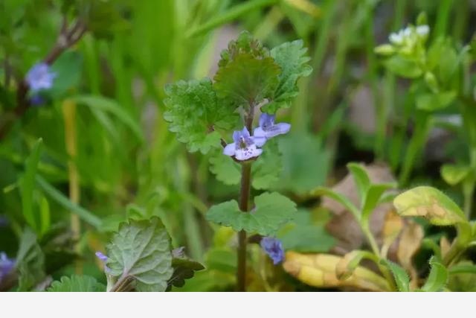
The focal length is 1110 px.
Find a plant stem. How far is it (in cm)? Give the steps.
Position in the image: (73, 170)
Edges: (68, 99), (79, 273)
Apparent size = √((79 - 68)² + (273 - 99)²) = 174 px
Physical size ≈ 8.3 cm
Depth = focal length · physical size / apparent size = 1110 · 8.3 / 174 = 52.9 cm
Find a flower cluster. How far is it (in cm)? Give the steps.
Position in the image: (254, 141)
Edges: (227, 155), (286, 123)
Apparent size = √((286 - 227)² + (155 - 123)²) = 67 px
Physical size ≈ 2.2 cm
Depth = focal length · physical size / apparent size = 1110 · 2.2 / 67 = 36.4 cm
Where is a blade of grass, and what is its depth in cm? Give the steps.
Position in the image: (68, 203)
Edges: (35, 179), (100, 226)
Apparent size = √((100 - 35)² + (226 - 179)²) = 80 px
Physical size ≈ 3.3 cm
Depth = focal length · physical size / apparent size = 1110 · 3.3 / 80 = 45.8 cm
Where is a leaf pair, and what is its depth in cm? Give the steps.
Position in the image: (256, 217)
Edges: (207, 218), (295, 211)
Apparent size = √((295 - 207)² + (218 - 211)²) = 88 px
Physical size ≈ 2.9 cm
Depth = focal length · physical size / apparent size = 1110 · 2.9 / 88 = 36.6 cm
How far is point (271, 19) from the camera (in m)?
0.649
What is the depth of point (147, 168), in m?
0.506
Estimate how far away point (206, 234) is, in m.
0.524
